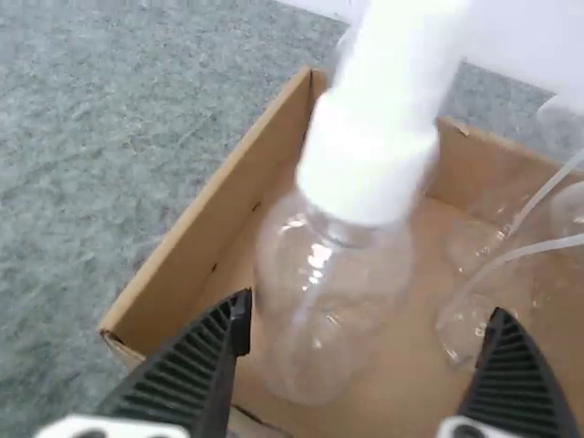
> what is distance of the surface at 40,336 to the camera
19.9 cm
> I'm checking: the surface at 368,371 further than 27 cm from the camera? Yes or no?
no
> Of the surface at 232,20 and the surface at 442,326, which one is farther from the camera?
the surface at 232,20
